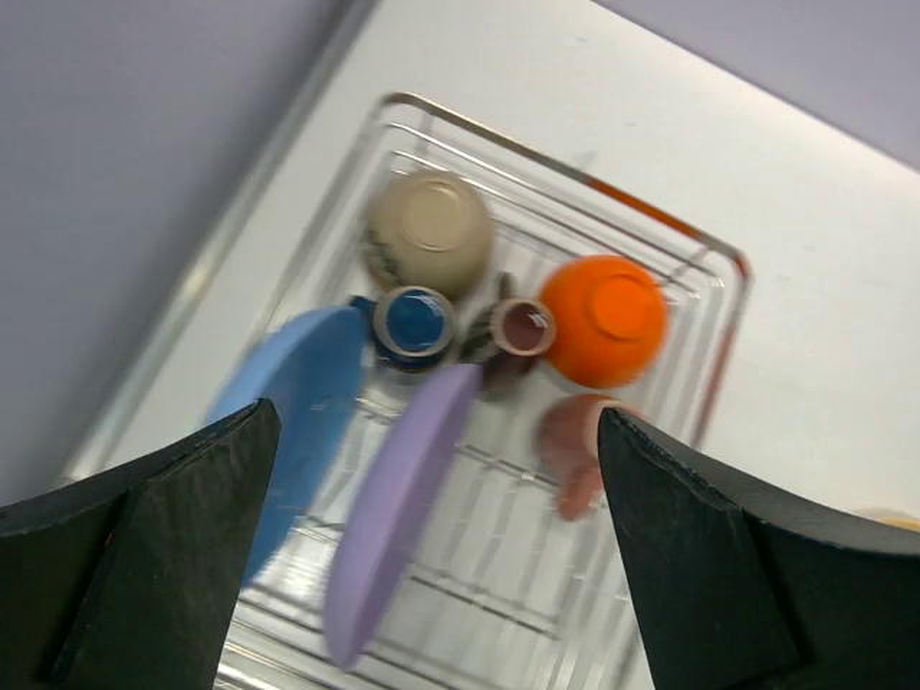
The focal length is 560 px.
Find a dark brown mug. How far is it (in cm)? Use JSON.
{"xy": [512, 331], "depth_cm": 39.0}
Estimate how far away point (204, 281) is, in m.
0.48
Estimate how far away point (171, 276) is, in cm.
48.3
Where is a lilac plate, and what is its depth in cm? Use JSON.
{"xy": [400, 488], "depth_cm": 27.1}
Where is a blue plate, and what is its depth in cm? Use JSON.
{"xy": [305, 367], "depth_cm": 32.9}
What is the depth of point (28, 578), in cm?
6.5
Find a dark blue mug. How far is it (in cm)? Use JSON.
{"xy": [413, 322], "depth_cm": 38.9}
